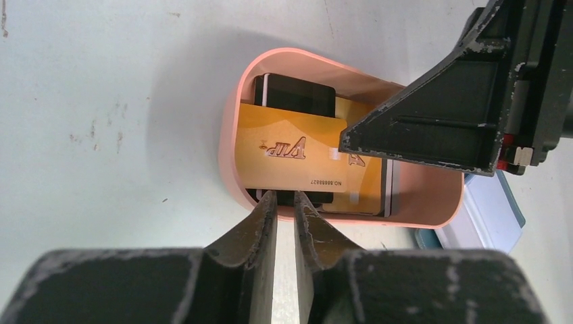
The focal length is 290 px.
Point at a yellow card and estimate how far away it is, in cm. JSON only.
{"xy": [289, 158], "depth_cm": 19.6}
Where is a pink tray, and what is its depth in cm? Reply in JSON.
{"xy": [430, 185], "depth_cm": 23.0}
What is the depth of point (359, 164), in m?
0.222
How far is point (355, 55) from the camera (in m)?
0.249
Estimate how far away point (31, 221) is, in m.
0.145
